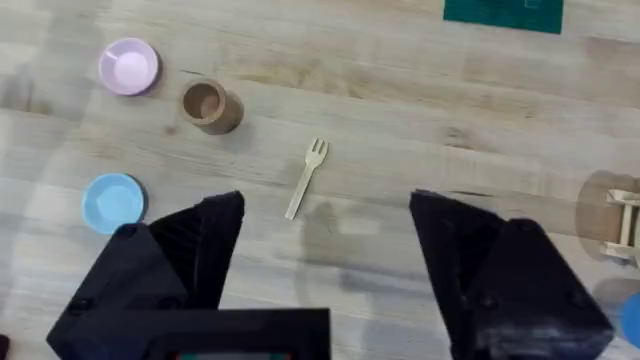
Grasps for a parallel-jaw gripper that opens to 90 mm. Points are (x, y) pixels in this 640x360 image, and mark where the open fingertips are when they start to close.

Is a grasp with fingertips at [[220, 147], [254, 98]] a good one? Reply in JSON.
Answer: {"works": false, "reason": "slips"}

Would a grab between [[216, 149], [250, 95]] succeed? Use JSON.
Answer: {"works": false, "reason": "slips"}

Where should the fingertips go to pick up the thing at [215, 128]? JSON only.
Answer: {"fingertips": [[189, 133], [232, 86]]}

